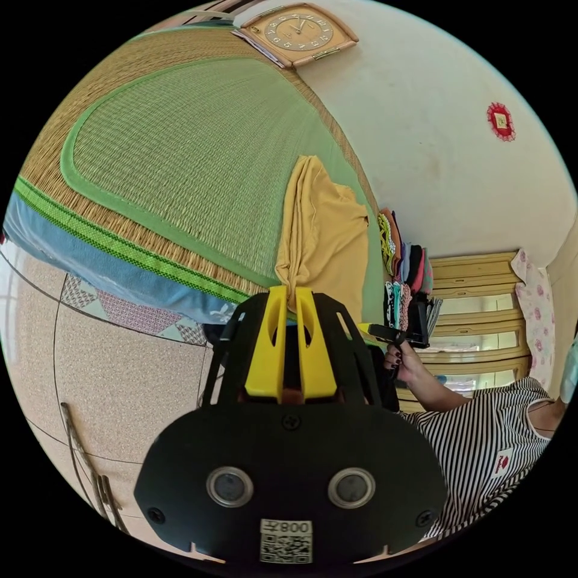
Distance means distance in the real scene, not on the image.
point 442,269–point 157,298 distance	2349 millimeters
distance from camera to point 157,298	170 millimeters
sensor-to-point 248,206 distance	219 millimeters
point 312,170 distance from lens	311 millimeters
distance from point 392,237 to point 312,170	1028 millimeters
